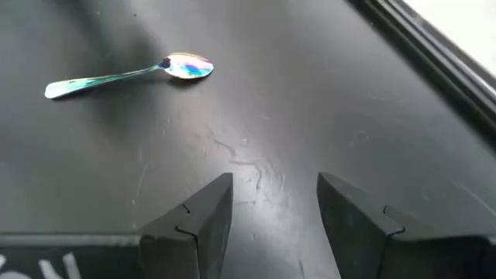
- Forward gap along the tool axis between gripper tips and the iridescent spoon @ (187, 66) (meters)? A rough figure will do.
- 0.20m or so.
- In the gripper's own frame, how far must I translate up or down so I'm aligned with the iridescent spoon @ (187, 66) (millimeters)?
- The gripper should go 34mm up.
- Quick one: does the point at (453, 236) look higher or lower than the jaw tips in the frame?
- In the frame, the point at (453, 236) appears lower than the jaw tips.
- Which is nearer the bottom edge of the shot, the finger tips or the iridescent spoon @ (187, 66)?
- The finger tips are nearer the bottom of the shot than the iridescent spoon @ (187, 66).
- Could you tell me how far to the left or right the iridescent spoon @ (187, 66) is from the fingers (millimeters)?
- Maybe 84mm to the left.
